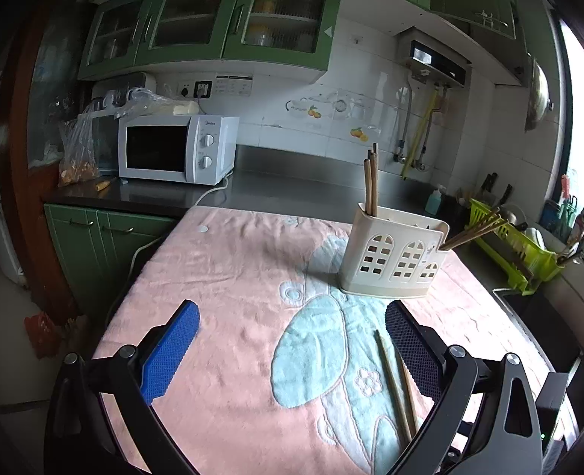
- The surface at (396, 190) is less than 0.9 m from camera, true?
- no
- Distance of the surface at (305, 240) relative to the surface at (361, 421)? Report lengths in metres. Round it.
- ~0.39 m
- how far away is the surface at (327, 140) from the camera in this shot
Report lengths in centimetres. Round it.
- ~105 cm
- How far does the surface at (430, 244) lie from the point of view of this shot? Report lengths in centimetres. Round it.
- ~34 cm
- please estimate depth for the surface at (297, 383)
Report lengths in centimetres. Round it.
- ~23 cm
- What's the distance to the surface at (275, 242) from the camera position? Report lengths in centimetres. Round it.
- ~49 cm
